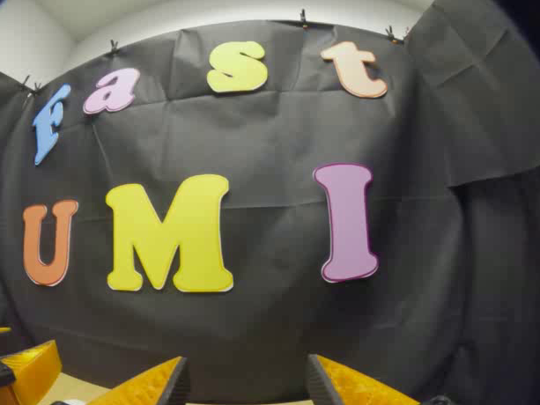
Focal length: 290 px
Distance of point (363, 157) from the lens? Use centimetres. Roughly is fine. About 72 centimetres
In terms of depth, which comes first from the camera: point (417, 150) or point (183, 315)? Point (183, 315)
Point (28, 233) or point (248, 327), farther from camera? Point (28, 233)
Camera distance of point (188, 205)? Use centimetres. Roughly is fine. About 69 centimetres
